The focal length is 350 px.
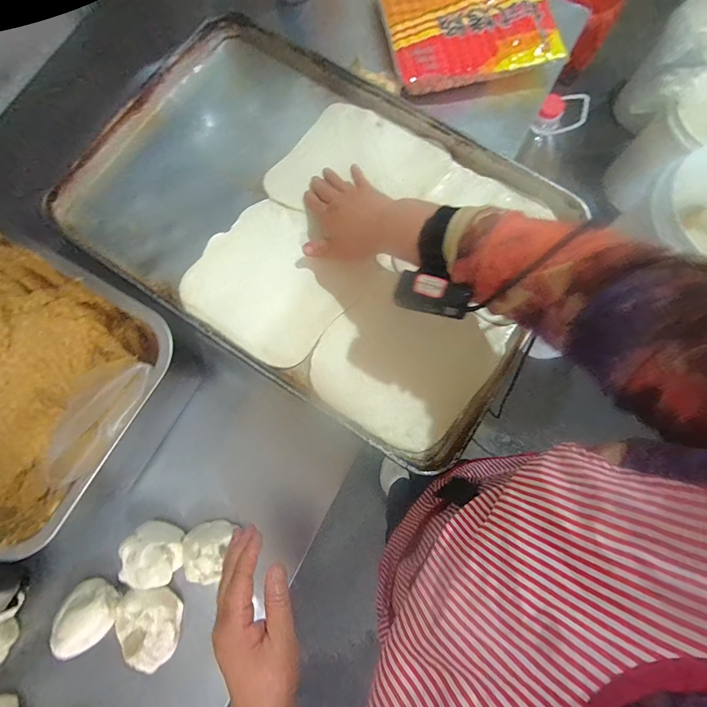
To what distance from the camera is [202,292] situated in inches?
17.27

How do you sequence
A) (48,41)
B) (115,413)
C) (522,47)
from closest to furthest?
(115,413)
(522,47)
(48,41)

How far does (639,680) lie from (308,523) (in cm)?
44.8

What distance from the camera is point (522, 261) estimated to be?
0.934 ft

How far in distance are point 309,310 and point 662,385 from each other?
383mm

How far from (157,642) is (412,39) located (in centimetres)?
91.6

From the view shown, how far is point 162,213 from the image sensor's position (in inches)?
18.37

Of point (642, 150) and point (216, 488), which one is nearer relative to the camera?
point (216, 488)

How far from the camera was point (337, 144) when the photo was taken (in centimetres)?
49.4

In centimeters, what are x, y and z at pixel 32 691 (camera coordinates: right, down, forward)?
(-39.6, 41.8, 42.0)

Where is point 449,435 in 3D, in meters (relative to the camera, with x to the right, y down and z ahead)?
(0.113, 0.097, 0.414)

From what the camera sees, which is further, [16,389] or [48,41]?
[48,41]

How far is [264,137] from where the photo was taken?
49.4 centimetres

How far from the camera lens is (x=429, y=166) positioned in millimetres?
480

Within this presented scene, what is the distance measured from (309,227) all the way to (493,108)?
0.387 metres

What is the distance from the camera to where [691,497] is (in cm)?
16.3

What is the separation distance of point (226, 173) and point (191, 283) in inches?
6.66

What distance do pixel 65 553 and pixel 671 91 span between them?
6.064ft

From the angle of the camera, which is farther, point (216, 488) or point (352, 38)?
point (352, 38)

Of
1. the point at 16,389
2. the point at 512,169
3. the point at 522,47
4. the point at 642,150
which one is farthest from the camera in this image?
the point at 642,150

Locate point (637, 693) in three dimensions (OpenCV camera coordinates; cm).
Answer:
(11.5, 13.8, 14.2)

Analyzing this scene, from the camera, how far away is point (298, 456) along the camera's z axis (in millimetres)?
557

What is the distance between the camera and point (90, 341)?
409 millimetres
